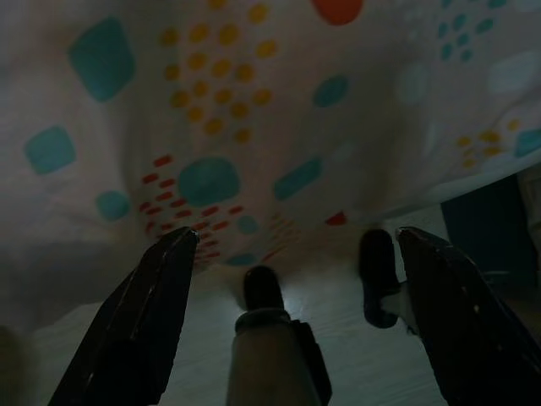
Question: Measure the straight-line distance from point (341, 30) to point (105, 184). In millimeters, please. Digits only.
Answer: 125

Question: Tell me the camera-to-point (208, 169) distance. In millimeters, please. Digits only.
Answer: 177

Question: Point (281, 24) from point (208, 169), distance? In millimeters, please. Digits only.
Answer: 76

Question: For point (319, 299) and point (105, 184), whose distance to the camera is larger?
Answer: point (319, 299)

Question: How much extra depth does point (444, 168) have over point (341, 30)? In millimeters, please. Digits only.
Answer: 71

